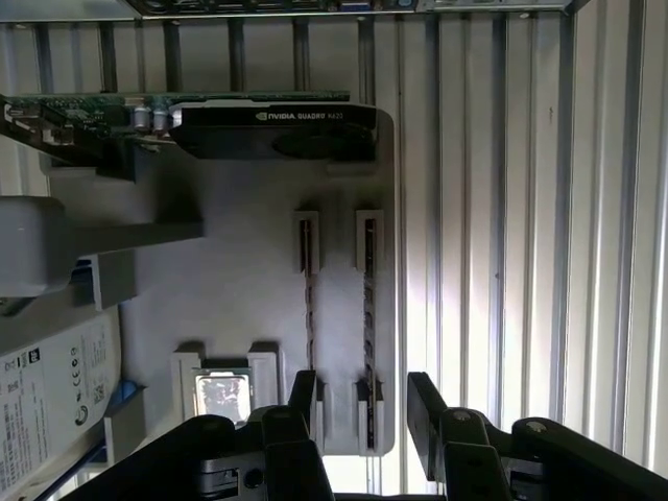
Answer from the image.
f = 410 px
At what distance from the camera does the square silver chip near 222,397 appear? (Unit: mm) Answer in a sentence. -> It's roughly 251 mm from the lens.
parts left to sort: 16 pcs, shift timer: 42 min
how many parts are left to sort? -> There are 16 pcs left to sort.
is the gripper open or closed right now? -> It's open, with a gap between the two fingers.
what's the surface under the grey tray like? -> It's a ridged, silvery-grey surface with long parallel grooves.
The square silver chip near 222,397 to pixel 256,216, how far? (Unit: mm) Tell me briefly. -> approx 112 mm
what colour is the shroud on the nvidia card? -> Black
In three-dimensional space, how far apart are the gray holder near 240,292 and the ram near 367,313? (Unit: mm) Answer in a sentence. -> I get 79 mm.
